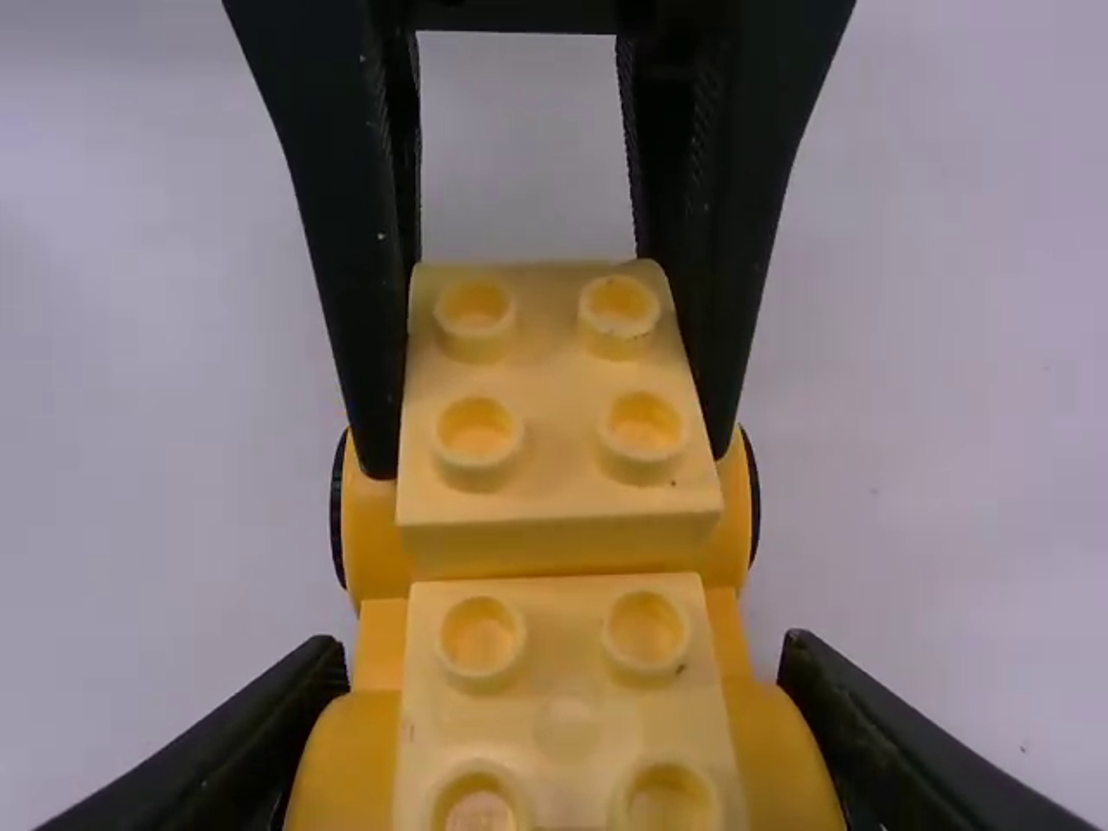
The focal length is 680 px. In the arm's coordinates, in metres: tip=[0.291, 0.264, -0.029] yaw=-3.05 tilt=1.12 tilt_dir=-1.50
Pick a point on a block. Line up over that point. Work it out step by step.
Block: at (563, 708)
Spot straight below the gripper: (561, 672)
Offset right in the picture ≈ -0.001 m
Offset up in the picture ≈ -0.013 m
Picture right, in the arm's axes = (cos(yaw), sin(yaw)) = (cos(-3.05), sin(-3.05)) = (-0.996, -0.091)
Picture up, in the arm's axes = (-sin(yaw), cos(yaw)) = (0.091, -0.996)
Move = offset right * picture right + offset up * picture up = -0.001 * (-0.996, -0.091) + (-0.013) * (0.091, -0.996) = (0.000, 0.013) m
Goal = tip + move = (0.291, 0.264) + (0.000, 0.013) = (0.291, 0.277) m
Distance to move = sqrt(0.000^2 + 0.013^2) = 0.013 m
Already lined up (within 0.02 m)? 0.013 < 0.02, so yes
